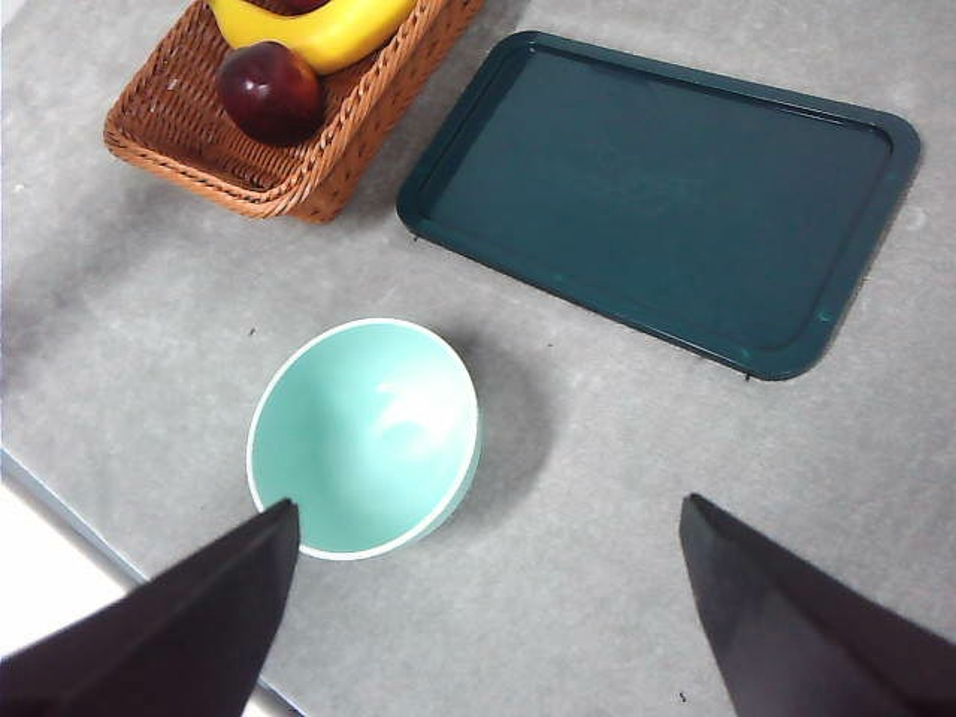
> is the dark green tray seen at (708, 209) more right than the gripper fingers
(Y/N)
Y
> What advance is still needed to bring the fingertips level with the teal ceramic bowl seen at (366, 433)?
I'd say 23.6 cm.
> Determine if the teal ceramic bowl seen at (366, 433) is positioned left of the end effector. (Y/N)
Y
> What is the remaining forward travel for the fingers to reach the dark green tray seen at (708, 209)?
Close to 27.3 cm.
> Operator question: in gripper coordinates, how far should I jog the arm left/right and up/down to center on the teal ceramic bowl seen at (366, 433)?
Go 7.0 cm to the left and 10.7 cm down.
